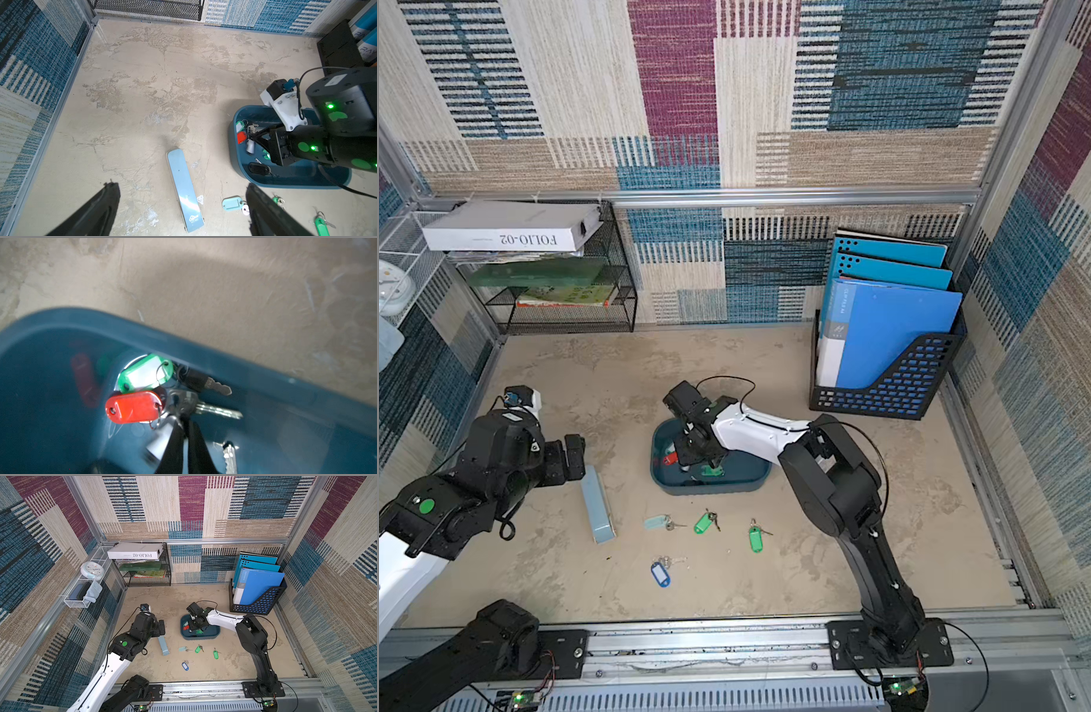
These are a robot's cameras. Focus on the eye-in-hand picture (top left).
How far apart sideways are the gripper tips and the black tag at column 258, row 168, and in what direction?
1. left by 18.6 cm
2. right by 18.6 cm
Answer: 2.
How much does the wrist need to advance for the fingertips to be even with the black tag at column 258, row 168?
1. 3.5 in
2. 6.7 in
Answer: 2.
